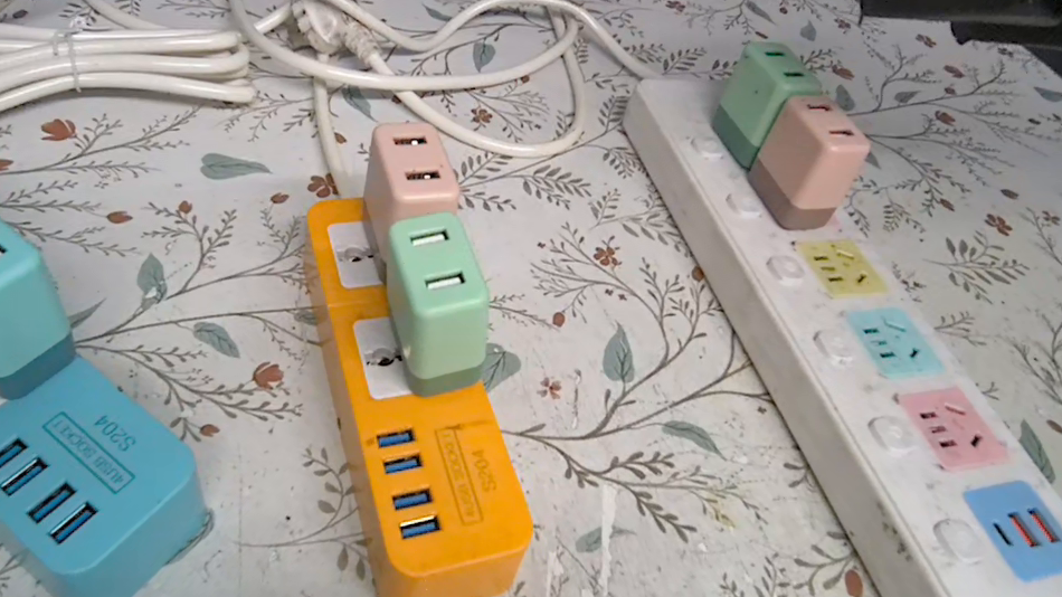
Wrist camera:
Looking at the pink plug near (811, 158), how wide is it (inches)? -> 1.7 in
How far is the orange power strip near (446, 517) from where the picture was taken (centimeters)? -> 24.1 cm
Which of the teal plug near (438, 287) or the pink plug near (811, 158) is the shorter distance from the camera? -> the teal plug
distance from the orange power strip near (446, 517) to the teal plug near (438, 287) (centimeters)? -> 6.8 cm
